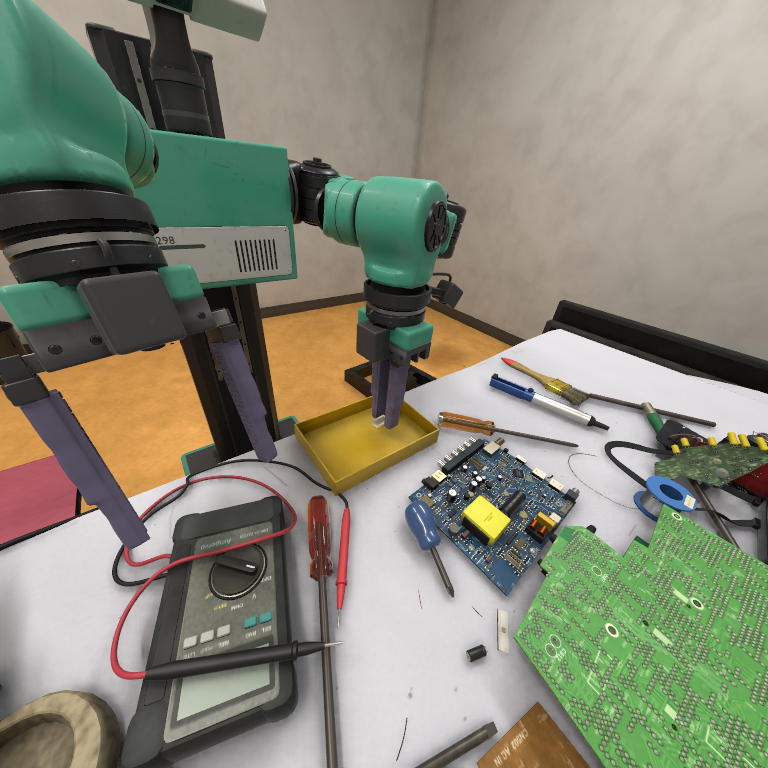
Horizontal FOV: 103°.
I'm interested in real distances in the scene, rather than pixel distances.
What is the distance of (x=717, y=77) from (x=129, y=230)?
2.309m

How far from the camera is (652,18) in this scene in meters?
1.404

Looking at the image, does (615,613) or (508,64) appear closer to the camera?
(615,613)

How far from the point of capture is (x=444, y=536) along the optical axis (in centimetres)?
31.1

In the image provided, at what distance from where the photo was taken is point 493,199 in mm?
2241

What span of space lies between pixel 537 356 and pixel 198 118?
72.6cm

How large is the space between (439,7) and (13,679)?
3.533 metres

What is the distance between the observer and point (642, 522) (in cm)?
34.1

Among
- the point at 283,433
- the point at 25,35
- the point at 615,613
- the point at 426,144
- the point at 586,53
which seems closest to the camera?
the point at 25,35

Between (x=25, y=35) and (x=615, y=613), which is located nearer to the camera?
(x=25, y=35)

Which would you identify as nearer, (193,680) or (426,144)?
(193,680)

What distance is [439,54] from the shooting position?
225.3 cm

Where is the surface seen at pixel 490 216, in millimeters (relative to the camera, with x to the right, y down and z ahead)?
(806, -1268, 2297)

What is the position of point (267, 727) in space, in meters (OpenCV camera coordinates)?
(-0.075, 0.222, 0.196)

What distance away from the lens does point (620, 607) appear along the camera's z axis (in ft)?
0.775

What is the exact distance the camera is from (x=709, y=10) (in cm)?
127.6

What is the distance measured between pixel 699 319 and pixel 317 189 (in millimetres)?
2016

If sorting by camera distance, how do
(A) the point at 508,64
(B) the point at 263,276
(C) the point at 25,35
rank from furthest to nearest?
(A) the point at 508,64, (B) the point at 263,276, (C) the point at 25,35

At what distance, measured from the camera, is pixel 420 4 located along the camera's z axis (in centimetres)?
214.0

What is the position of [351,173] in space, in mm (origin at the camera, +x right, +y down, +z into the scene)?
(-259, -1678, 2418)

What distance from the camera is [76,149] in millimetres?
137

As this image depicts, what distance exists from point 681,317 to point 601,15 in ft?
5.197

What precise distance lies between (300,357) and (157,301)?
1.969 m
